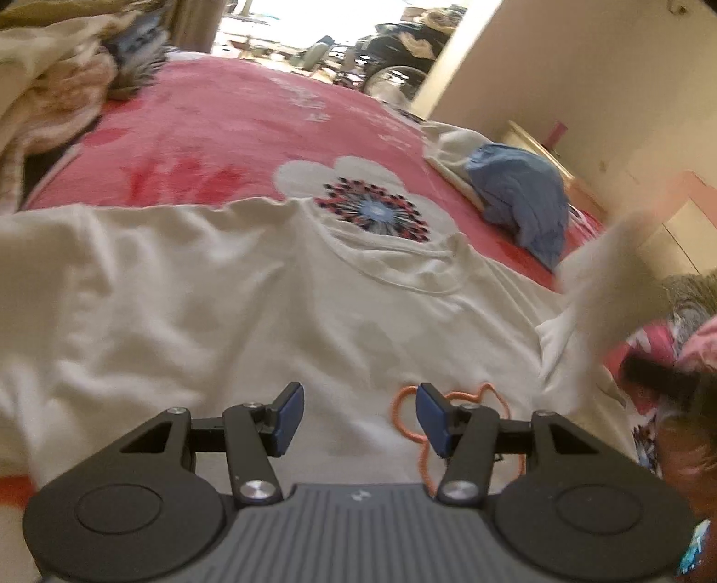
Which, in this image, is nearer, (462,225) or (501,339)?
(501,339)

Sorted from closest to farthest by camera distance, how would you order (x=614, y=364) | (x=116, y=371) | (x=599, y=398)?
(x=116, y=371), (x=599, y=398), (x=614, y=364)

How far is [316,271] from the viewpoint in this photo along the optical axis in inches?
10.07

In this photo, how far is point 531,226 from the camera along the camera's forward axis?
0.49 meters

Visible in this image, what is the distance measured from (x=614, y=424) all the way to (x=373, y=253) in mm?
341

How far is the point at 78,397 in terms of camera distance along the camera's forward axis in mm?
126

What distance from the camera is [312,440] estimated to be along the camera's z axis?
172 millimetres

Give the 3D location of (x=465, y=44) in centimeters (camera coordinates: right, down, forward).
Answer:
(55.2, -129.4, 140.5)

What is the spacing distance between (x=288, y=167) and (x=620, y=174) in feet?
5.66

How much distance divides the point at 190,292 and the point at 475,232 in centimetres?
38.8

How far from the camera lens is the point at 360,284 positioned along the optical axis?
26.8 centimetres

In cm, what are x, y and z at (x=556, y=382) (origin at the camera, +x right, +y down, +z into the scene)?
(18.1, 8.0, 27.2)

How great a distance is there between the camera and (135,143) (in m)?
0.28

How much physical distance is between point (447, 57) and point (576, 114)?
0.81m

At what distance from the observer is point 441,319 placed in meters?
0.28

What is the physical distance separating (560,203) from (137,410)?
0.62m

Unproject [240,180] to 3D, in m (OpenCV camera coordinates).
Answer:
(-0.111, -0.106, 0.304)

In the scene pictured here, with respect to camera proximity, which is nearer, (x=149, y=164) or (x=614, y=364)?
(x=149, y=164)

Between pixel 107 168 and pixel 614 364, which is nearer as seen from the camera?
pixel 107 168

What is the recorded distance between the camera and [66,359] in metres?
0.13

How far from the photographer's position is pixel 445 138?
609 mm

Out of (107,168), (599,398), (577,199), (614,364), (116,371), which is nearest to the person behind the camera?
(116,371)

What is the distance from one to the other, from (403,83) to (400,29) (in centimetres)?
36.3
